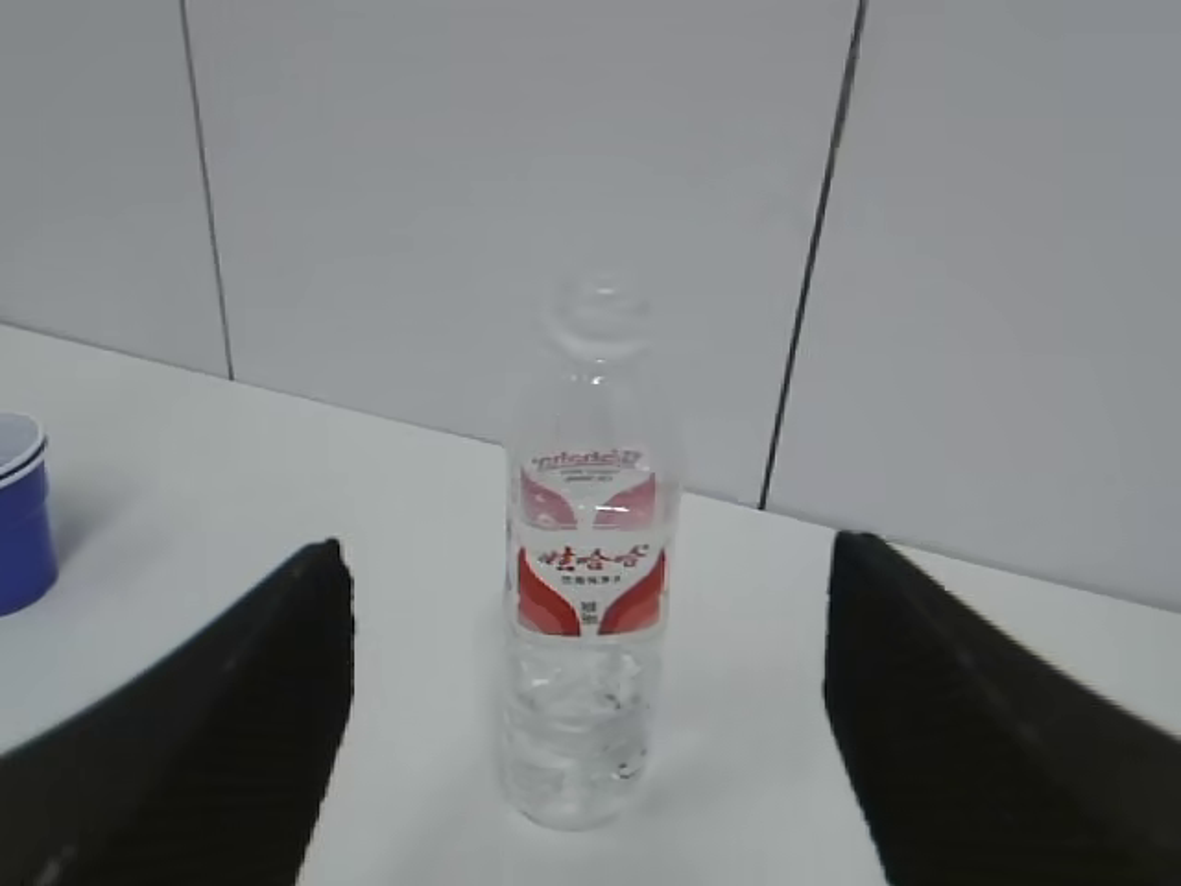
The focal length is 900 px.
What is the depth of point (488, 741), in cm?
41.0
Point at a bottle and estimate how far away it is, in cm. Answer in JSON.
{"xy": [585, 645], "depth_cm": 31.6}
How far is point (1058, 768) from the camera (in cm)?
6.7
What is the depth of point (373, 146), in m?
0.55
